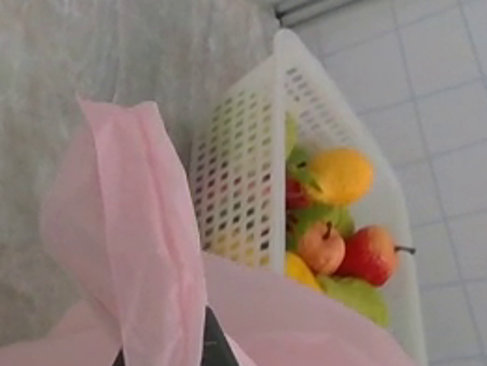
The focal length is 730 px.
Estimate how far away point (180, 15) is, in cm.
67.6
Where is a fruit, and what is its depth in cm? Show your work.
Position in the image: (340, 172)
Edges: (308, 176), (374, 176)
Size in the image = 374 − 308 = 66 px
Physical size ≈ 5.7 cm
Distance = focal length × physical size / size in the image = 730 × 5.7 / 66 = 63.0 cm
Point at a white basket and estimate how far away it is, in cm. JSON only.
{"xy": [236, 163], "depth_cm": 53.4}
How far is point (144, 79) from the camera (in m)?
0.585
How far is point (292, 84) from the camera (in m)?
0.620
